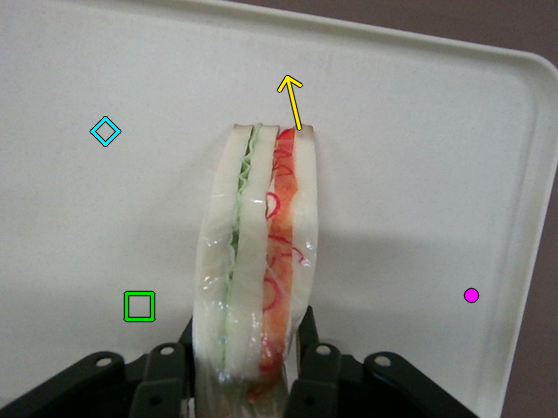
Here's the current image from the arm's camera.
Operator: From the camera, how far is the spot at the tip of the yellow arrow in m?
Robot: 0.201 m.
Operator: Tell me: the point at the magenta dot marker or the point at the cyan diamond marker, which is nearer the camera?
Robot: The point at the cyan diamond marker.
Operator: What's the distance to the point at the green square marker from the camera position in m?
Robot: 0.210 m.
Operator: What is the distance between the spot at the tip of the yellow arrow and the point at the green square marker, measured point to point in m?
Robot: 0.167 m.
